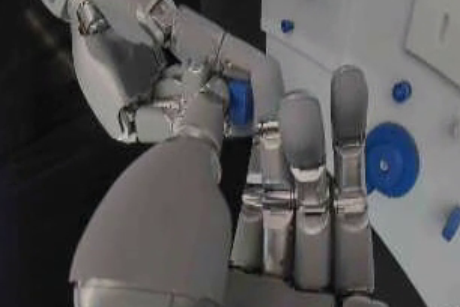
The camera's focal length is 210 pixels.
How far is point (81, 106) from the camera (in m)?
1.218
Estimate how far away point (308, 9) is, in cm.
19.6
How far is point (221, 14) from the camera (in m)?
0.453
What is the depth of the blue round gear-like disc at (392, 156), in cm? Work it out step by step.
True size ≈ 5.8 cm
Opposite edges: (392, 122), (392, 197)
Size in the image = 197 - 122 = 75 px
Distance from the camera = focal length × true size / size in the image = 210 × 5.8 / 75 = 16.2 cm
